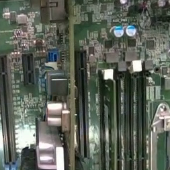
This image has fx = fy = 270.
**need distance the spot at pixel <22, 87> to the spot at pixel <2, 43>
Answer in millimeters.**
39

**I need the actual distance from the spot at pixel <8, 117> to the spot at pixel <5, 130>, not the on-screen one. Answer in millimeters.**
11

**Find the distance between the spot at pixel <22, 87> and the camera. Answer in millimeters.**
211

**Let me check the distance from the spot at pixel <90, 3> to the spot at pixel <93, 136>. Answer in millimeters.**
108

